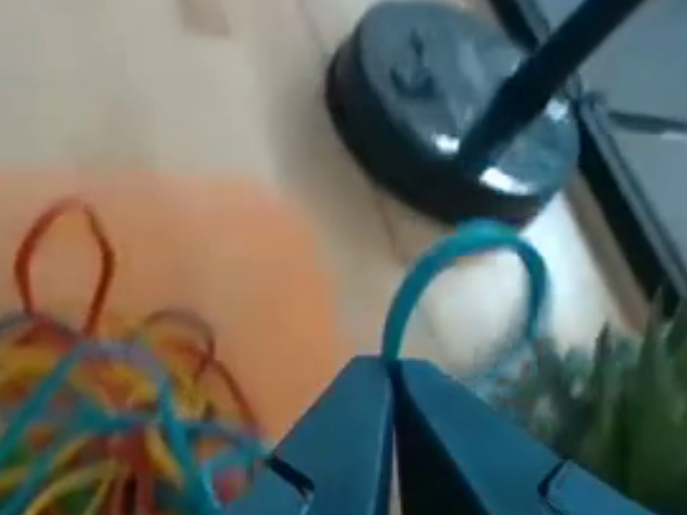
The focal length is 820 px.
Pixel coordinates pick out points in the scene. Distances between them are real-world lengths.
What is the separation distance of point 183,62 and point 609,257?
22.9cm

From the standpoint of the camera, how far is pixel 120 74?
0.337 metres

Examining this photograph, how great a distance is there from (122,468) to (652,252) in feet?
0.987

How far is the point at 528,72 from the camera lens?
394mm

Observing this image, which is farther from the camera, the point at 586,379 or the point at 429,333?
the point at 429,333

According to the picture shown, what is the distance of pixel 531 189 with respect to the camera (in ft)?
1.216

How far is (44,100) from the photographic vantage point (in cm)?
31.1

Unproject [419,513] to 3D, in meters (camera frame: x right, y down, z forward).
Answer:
(0.008, 0.029, 0.092)

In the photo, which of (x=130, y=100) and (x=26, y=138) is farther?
(x=130, y=100)

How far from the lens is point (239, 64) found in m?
0.373

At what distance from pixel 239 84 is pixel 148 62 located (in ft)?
0.135

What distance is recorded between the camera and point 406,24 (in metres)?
0.395

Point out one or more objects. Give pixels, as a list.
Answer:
- teal band [460, 267]

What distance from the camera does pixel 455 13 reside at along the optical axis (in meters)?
0.419

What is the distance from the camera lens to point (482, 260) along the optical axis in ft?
1.224

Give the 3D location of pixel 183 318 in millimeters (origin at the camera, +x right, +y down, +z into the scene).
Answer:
(-52, 20, 268)

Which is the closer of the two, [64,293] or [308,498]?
[308,498]

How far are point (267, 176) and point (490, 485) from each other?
0.915 ft
